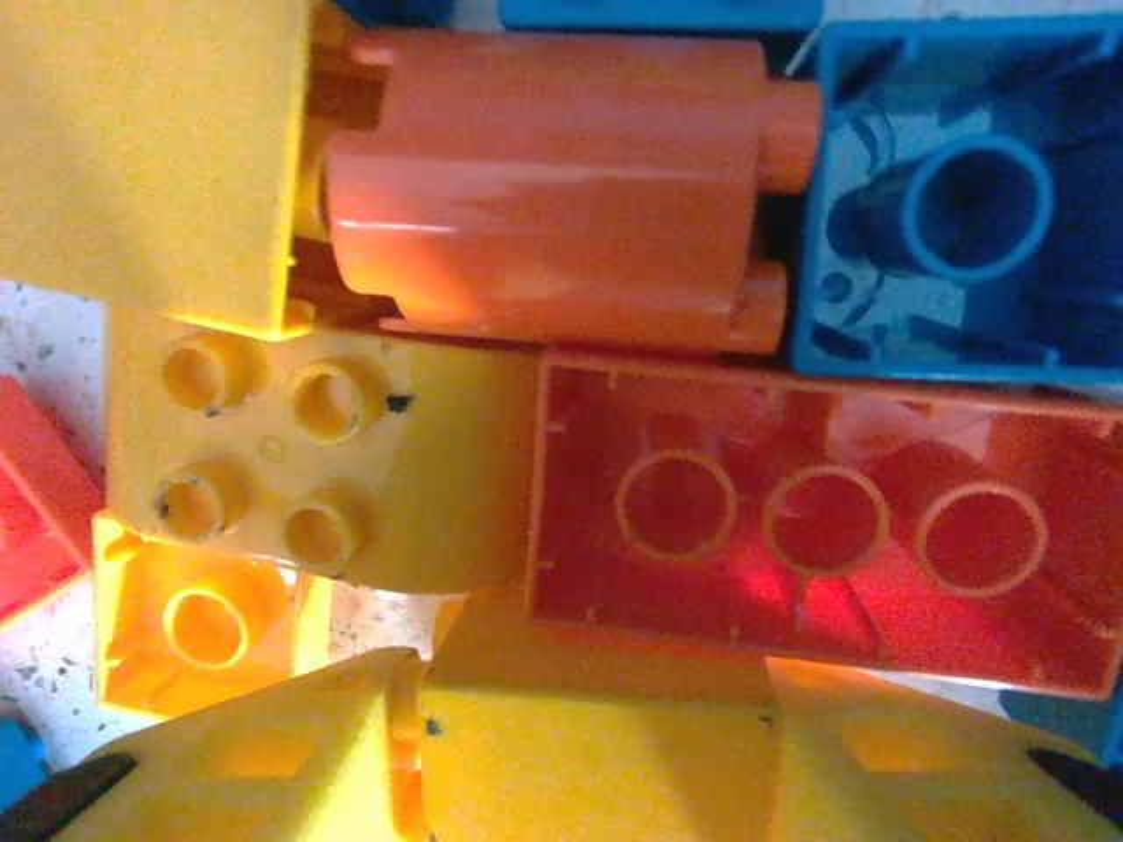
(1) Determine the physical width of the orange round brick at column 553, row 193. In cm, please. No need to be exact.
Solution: 4cm
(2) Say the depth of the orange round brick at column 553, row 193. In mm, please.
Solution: 61mm
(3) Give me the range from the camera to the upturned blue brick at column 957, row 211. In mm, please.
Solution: 75mm
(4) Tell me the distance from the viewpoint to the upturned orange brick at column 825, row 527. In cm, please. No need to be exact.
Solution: 8cm
